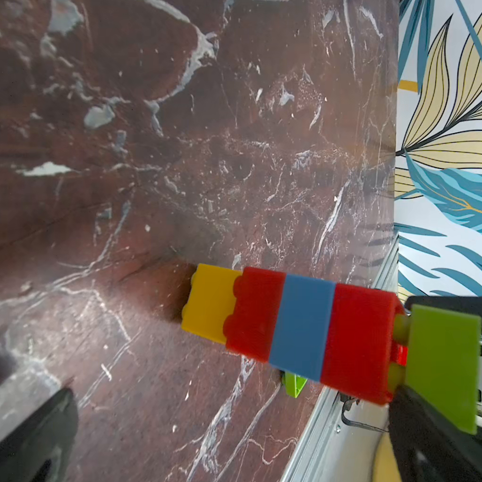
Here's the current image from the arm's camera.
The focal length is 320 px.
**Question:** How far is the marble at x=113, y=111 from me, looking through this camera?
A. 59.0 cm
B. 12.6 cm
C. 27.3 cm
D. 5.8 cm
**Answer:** B

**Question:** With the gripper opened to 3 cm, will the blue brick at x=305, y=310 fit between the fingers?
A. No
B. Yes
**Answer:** B

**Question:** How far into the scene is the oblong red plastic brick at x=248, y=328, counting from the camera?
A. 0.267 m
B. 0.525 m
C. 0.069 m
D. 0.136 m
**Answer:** D

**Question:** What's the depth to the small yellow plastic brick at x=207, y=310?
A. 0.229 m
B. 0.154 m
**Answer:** B

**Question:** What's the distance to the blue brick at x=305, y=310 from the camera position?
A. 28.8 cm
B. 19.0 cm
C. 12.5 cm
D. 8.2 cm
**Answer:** C

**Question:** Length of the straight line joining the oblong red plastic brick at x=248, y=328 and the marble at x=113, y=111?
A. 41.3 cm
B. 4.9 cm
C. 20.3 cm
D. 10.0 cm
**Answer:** D

